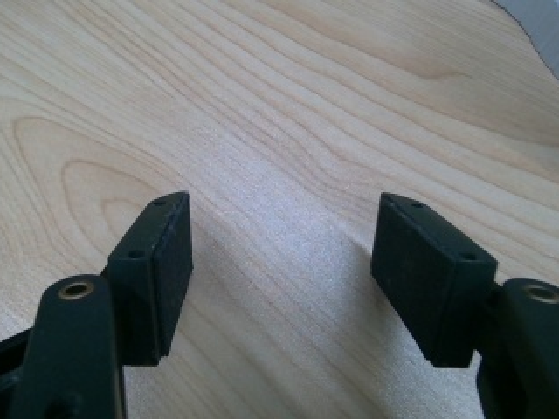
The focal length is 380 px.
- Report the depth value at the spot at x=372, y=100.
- Around 14.2 centimetres.
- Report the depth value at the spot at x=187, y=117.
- Around 13.3 centimetres.
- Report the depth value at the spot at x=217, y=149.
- Around 12.7 centimetres.
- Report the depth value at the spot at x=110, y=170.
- Around 12.0 centimetres.
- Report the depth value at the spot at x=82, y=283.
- Around 6.3 centimetres.
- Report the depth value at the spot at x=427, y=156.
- Around 13.1 centimetres.
